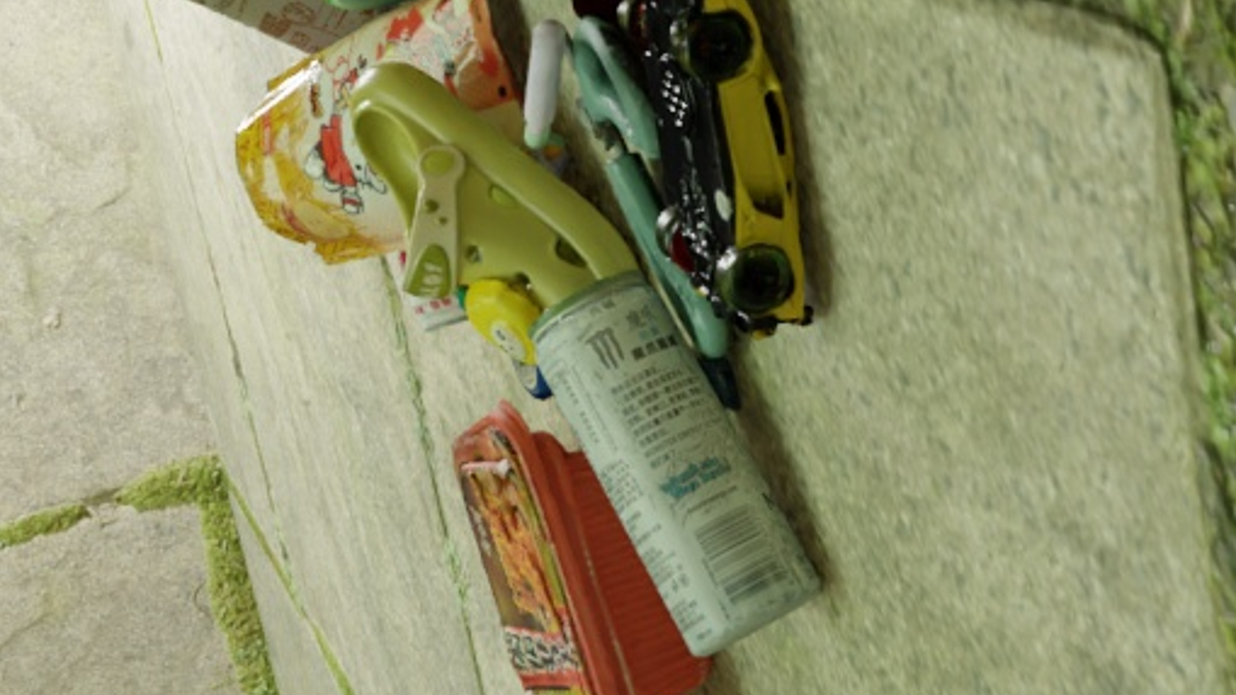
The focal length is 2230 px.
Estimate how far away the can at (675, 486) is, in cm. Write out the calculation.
Edges: (583, 293), (763, 628)
Physical size: about 15.1 cm
Size in the image = sqrt((763 - 583)^2 + (628 - 293)^2) = 380 px
Distance = focal length * physical size / size in the image = 2230 * 15.1 / 380 = 88.6 cm
